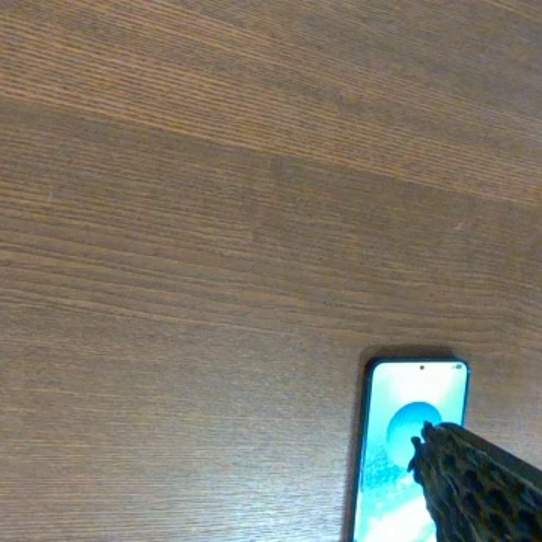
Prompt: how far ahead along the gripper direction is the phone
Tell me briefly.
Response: The phone: 18.1 centimetres.

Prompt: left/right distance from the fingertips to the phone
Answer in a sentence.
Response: It comes to 14.0 centimetres to the right.

